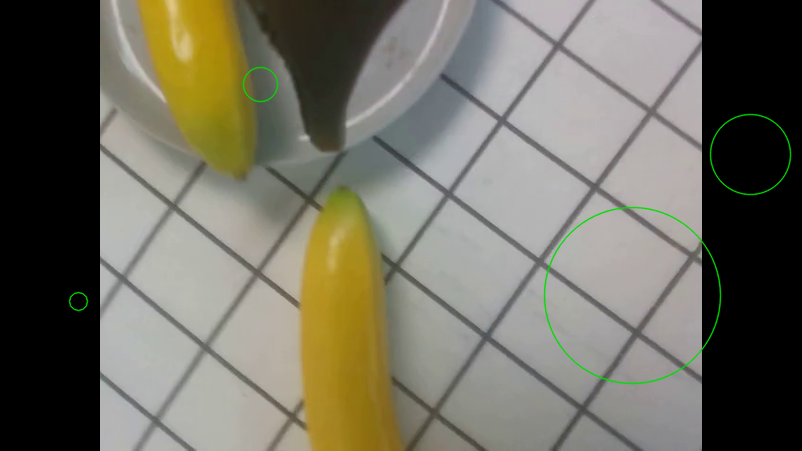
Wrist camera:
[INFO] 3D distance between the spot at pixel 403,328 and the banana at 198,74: 13.2 cm
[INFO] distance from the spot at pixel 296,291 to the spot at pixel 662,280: 15.8 cm
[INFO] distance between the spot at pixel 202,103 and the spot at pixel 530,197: 13.8 cm
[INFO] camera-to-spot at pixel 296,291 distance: 25.4 cm
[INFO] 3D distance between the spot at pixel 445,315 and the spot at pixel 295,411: 7.9 cm
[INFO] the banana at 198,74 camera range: 20.9 cm
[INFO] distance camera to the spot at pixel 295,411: 25.3 cm
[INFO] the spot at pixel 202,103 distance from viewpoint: 21.1 cm
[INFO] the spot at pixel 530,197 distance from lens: 24.9 cm
